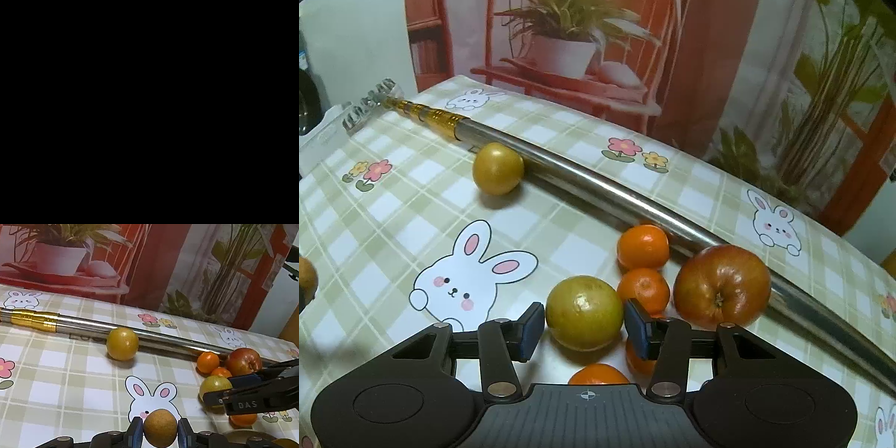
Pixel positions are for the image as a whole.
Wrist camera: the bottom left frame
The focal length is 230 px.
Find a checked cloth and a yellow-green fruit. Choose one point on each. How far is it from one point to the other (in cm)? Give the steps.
Checked cloth: at (46, 375), depth ≈ 26.2 cm
Yellow-green fruit: at (122, 344), depth ≈ 30.7 cm
Gap across the image ≈ 10.0 cm
Depth gap = 30.7 - 26.2 = 4.5 cm
Distance = √(gap across the image² + depth gap²) = √(10.0² + 4.5²) = 11.0 cm
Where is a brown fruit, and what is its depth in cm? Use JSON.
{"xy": [160, 428], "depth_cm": 13.8}
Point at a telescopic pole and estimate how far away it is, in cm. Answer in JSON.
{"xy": [89, 326], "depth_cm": 33.1}
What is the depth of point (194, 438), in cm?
11.2
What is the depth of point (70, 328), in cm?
32.4
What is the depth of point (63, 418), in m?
0.227
